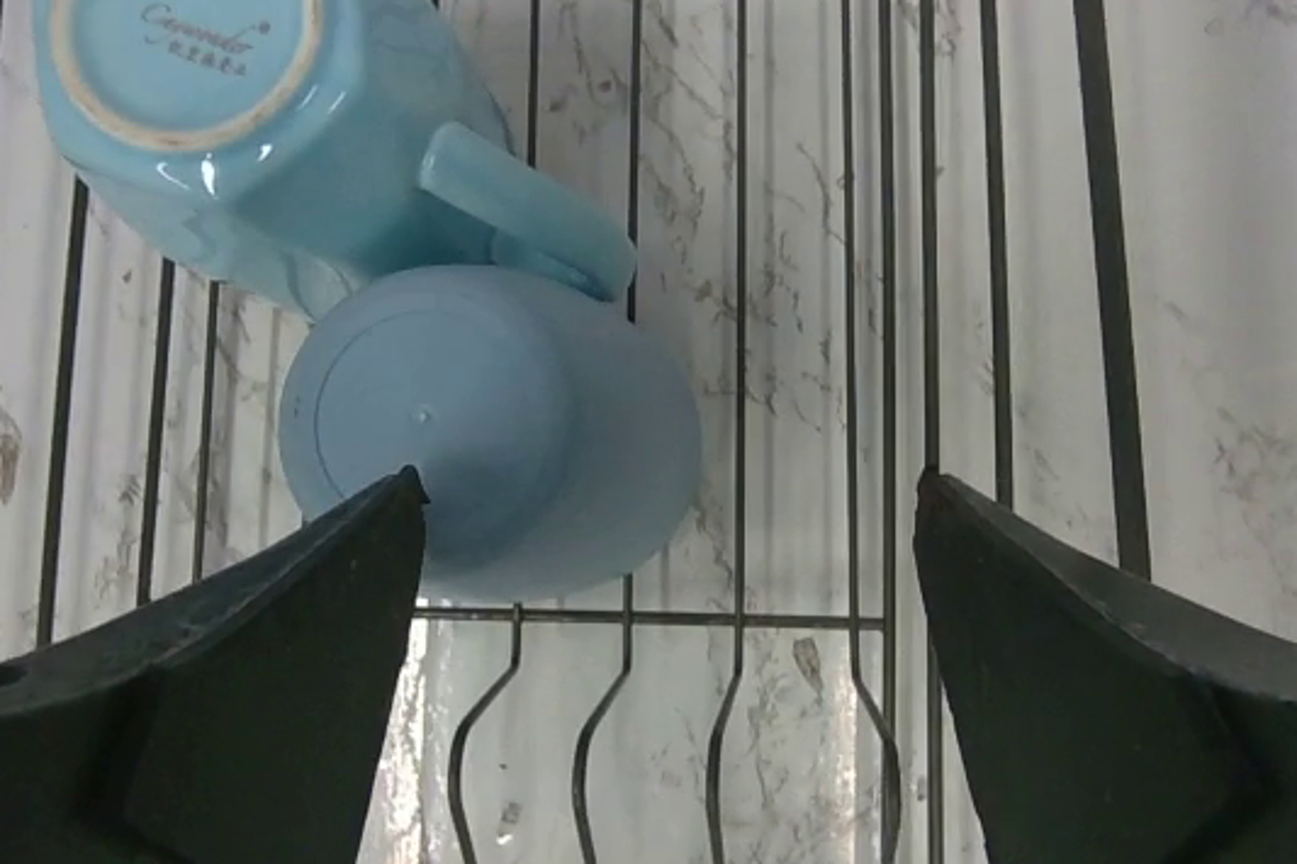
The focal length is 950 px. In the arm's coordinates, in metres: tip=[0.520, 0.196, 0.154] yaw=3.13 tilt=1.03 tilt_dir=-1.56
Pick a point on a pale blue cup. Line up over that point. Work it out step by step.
Pale blue cup: pixel (259, 86)
Going straight down, the gripper lands at: (683, 507)
Gap right in the picture ≈ -0.068 m
Gap up in the picture ≈ 0.069 m
Picture right, in the arm's axes = (cos(yaw), sin(yaw)) = (cos(3.13), sin(3.13)) = (-1.000, 0.012)
Picture up, in the arm's axes = (-sin(yaw), cos(yaw)) = (-0.012, -1.000)
Move = gap right · picture right + gap up · picture up = -0.068 · (-1.000, 0.012) + 0.069 · (-0.012, -1.000) = (0.067, -0.070) m
New position = tip + move = (0.520, 0.196) + (0.067, -0.070) = (0.587, 0.126) m
Length of the move = √(0.067² + (-0.070)²) = 0.097 m
Lined up before the move (within 0.02 m)? 0.097 ≥ 0.02, so no
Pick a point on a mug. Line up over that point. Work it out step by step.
Mug: pixel (546, 424)
Going straight down, the gripper lands at: (683, 507)
Gap right in the picture ≈ -0.019 m
Gap up in the picture ≈ 0.012 m
Picture right, in the arm's axes = (cos(yaw), sin(yaw)) = (cos(3.13), sin(3.13)) = (-1.000, 0.012)
Picture up, in the arm's axes = (-sin(yaw), cos(yaw)) = (-0.012, -1.000)
Move = gap right · picture right + gap up · picture up = -0.019 · (-1.000, 0.012) + 0.012 · (-0.012, -1.000) = (0.019, -0.012) m
New position = tip + move = (0.520, 0.196) + (0.019, -0.012) = (0.539, 0.184) m
Length of the move = √(0.019² + (-0.012)²) = 0.022 m
Lined up before the move (within 0.02 m)? 0.022 ≥ 0.02, so no
